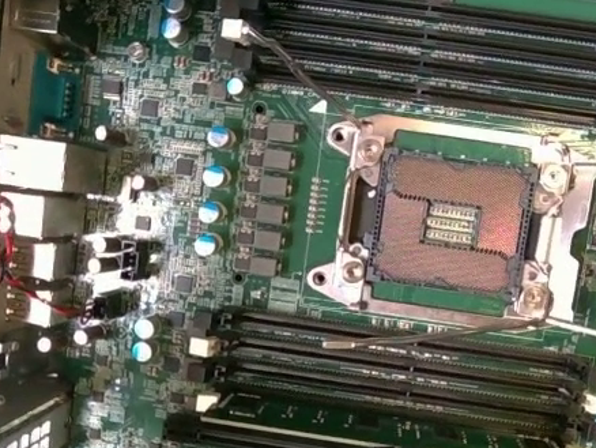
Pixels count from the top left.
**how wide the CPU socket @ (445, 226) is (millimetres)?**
It measures about 86 mm.

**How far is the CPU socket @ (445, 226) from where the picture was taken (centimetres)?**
Roughly 20.8 cm.

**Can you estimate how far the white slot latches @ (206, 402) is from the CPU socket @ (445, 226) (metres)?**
About 0.112 m, straight-line.

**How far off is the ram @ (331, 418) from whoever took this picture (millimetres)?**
It's 200 mm away.

